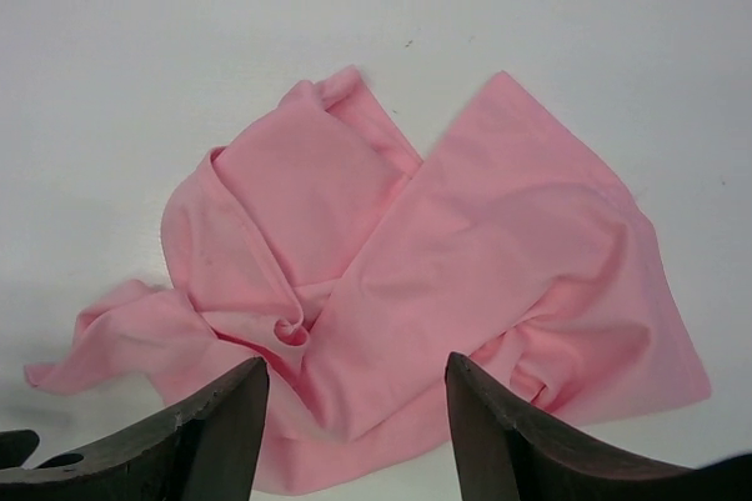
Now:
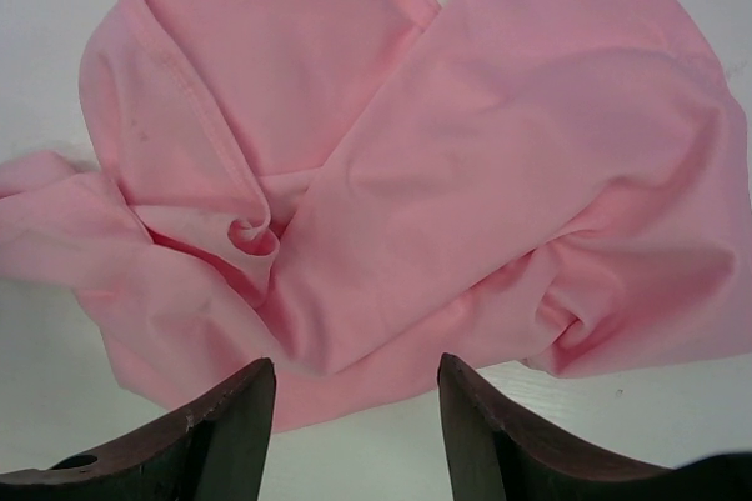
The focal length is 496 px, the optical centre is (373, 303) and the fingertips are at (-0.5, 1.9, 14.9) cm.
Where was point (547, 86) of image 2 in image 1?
[503, 212]
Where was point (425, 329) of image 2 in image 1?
[425, 399]
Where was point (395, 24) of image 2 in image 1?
[390, 174]
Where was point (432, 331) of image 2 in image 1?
[431, 401]
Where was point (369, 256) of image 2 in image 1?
[378, 343]
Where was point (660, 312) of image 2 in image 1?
[607, 376]
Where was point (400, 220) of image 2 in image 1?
[400, 314]
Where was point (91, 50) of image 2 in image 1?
[173, 204]
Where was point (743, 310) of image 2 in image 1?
[670, 372]
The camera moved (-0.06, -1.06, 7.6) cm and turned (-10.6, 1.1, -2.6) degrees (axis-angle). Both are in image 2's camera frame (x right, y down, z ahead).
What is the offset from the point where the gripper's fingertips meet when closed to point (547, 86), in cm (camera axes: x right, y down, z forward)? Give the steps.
In image 1: (503, 212)
Lens distortion: small
Corrected for the turn = (503, 212) rotated by (10.6, -1.1, 2.6) degrees = (506, 120)
Disparity in x = 506 - 547 = -41 px
Pixels from centre = 506 - 373 = 133 px
Depth = (focal length * move right - pixels from centre * move ahead) / disparity = (496 * (-0.06) - 133 * 7.6) / (-41) = (-29.76 - 1010.8) / (-41) = -1040.56 / (-41) = 25.4 cm
Right of the camera = (x - centre x) * depth / focal length = (547 - 373) * 25.4 / 496 = 8.9 cm
Down from the camera = (y - centre y) * depth / focal length = (86 - 303) * 25.4 / 496 = -11.1 cm
Offset = (right, down, depth) - fingertips = (8.9, -11.1, 25.4) - (-0.5, 1.9, 14.9) = (9.4, -13.0, 10.5) cm
Would closing now pinch that exact spot? no
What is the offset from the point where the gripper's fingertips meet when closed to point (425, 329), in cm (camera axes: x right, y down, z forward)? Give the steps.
In image 1: (425, 399)
Lens distortion: small
Corrected for the turn = (425, 399) rotated by (10.6, -1.1, 2.6) degrees = (412, 308)
Disparity in y = 308 - 329 = -21 px
Pixels from centre = 308 - 303 = 5 px
Depth = (focal length * move down - pixels from centre * move ahead) / disparity = (496 * (-1.06) - 5 * 7.6) / (-21) = (-525.76 - 38) / (-21) = -563.76 / (-21) = 26.8 cm
Right of the camera = (x - centre x) * depth / focal length = (425 - 373) * 26.8 / 496 = 2.8 cm
Down from the camera = (y - centre y) * depth / focal length = (329 - 303) * 26.8 / 496 = 1.4 cm
Offset = (right, down, depth) - fingertips = (2.8, 1.4, 26.8) - (-0.5, 1.9, 14.9) = (3.3, -0.5, 11.9) cm
Would closing now pinch that exact spot? no
